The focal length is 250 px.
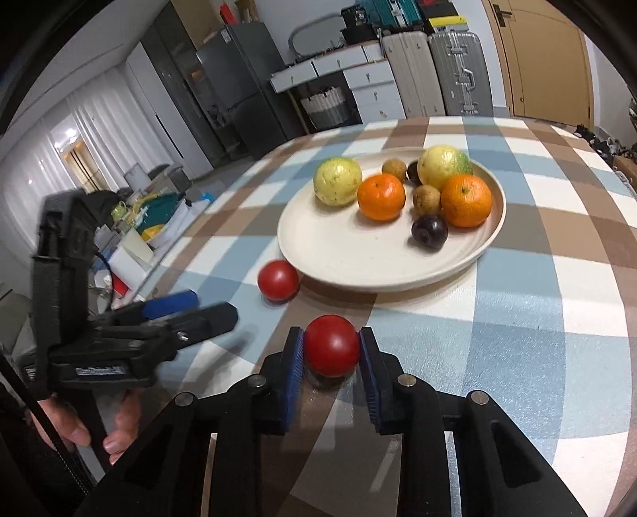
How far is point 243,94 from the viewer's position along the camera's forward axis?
1.627 metres

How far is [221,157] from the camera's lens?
2.545 m

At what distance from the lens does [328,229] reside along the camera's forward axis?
22.8 centimetres

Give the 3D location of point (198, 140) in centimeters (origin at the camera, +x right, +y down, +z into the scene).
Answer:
(-163.0, -167.9, 236.6)

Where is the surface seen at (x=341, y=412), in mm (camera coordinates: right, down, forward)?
(6, 75, 120)

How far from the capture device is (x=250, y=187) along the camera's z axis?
40.4 cm

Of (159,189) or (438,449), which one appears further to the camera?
(159,189)

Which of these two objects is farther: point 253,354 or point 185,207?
point 185,207

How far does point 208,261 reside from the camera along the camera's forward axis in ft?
0.924

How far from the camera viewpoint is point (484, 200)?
0.474 feet

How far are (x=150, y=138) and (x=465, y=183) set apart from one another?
388.5cm

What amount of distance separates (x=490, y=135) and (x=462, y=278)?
29.9 centimetres

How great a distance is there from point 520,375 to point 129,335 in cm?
20.3

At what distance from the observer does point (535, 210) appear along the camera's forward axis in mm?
157

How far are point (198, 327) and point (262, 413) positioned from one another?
2.89 inches

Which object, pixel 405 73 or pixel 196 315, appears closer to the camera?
pixel 196 315

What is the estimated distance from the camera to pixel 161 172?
1509 millimetres

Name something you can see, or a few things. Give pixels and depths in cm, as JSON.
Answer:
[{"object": "dark plum", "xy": [429, 232], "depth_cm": 15.7}, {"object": "cream plate", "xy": [342, 255], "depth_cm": 19.9}, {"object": "red tomato", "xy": [331, 345], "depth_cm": 11.0}]
